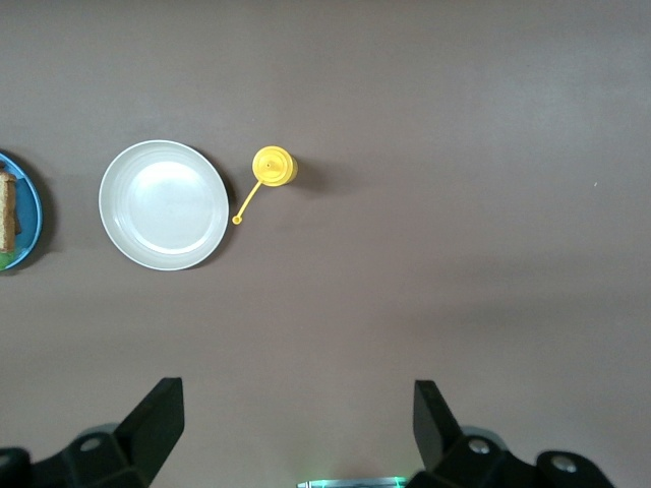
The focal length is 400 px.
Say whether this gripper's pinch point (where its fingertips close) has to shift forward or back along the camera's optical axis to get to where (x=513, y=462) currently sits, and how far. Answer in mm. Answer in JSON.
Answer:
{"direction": "back", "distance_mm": 59}

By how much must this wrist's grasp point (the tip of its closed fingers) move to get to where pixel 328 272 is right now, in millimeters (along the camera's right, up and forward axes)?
(11, 16, 470)

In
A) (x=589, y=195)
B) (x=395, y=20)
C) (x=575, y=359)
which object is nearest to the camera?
(x=395, y=20)

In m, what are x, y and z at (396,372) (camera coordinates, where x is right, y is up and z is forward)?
(0.115, -0.214, 0.662)

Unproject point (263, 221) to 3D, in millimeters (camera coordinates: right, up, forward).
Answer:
(-101, 39, 620)

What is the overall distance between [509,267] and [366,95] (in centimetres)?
35.1

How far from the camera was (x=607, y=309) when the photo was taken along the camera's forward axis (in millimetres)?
636

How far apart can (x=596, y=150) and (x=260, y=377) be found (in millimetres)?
644

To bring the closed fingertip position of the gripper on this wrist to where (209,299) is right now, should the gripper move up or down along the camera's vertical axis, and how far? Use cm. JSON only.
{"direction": "down", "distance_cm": 2.8}

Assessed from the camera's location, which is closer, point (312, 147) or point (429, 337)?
point (312, 147)

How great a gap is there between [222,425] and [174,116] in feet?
1.713

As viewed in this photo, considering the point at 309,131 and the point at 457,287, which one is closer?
the point at 309,131

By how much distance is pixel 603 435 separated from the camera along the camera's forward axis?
0.675 meters

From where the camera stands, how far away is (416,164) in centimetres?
60.0

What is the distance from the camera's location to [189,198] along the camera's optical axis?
0.610 m

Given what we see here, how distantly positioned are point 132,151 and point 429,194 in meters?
0.453

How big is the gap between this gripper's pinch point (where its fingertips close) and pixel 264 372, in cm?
53.5

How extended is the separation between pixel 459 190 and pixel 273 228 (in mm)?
295

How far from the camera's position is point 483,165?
599mm

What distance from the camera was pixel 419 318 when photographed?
0.645 metres

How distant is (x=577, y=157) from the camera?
0.595 metres

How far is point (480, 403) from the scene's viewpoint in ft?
2.196

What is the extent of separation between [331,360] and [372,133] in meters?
0.373

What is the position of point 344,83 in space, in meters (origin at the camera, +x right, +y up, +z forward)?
(0.024, 0.240, 0.581)

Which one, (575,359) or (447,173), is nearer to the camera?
(447,173)

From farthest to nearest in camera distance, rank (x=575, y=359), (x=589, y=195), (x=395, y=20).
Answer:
(x=575, y=359) > (x=589, y=195) > (x=395, y=20)

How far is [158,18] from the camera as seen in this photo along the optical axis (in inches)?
22.50
